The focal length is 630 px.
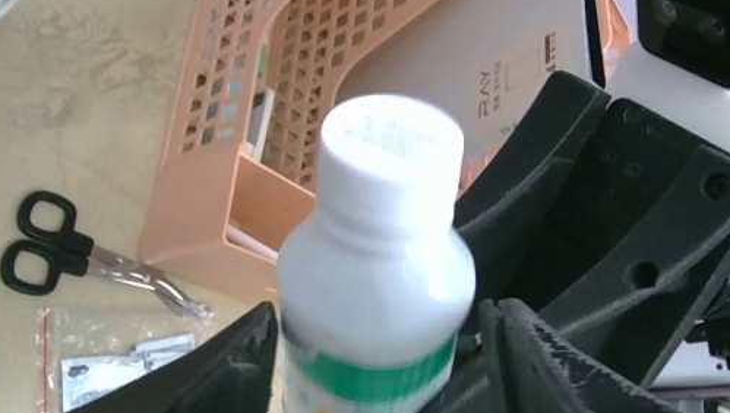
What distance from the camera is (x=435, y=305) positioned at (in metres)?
0.131

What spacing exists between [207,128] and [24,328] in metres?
0.170

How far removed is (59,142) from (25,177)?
1.30 inches

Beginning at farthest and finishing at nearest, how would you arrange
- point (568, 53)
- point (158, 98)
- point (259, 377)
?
point (158, 98) > point (568, 53) > point (259, 377)

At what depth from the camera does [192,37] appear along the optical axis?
1.702 ft

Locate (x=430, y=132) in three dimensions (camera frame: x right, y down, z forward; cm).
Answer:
(1.3, -1.4, 12.3)

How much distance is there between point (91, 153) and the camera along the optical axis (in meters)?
0.436

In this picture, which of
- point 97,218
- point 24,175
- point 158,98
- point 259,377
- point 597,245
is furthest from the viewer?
point 158,98

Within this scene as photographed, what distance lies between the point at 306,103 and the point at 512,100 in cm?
19.9

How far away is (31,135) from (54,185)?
0.033 m

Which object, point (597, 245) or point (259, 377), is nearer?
point (259, 377)

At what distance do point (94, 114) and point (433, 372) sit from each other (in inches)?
14.61

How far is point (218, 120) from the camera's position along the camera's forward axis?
1.475 ft

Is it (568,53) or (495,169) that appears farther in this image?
(568,53)

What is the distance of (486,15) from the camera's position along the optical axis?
17.26 inches

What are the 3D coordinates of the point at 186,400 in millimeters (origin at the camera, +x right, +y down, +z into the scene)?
(-24, 27, 89)

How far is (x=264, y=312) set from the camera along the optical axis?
135 mm

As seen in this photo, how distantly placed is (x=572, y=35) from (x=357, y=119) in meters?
0.287

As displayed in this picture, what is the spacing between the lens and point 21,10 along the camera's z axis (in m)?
0.418

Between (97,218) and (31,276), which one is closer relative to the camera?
(31,276)

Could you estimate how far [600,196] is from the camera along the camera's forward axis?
0.204 m

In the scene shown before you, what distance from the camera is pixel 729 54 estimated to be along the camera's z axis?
0.179 m

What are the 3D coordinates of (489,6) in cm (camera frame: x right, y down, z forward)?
(8.9, -14.2, 44.0)
